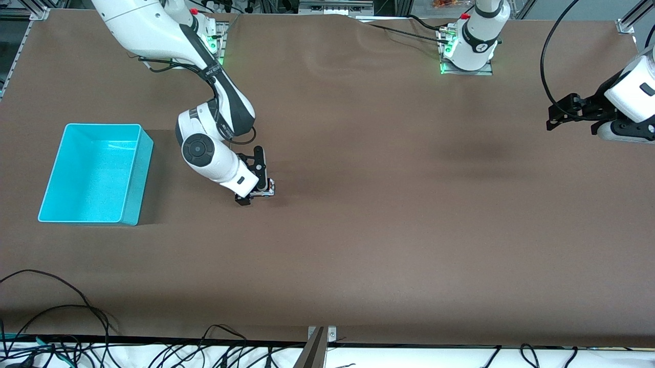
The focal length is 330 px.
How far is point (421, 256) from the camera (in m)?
1.029
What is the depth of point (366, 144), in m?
1.151
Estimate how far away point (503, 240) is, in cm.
104.7
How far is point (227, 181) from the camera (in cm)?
81.7
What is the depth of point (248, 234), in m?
1.055
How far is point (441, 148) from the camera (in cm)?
114.6
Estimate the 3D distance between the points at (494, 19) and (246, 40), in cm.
87.0
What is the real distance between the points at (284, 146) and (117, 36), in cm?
59.3
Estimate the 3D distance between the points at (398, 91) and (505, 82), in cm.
40.3
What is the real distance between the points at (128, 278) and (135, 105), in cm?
60.9
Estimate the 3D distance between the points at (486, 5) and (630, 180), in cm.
76.1
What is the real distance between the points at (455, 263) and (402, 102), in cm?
57.9
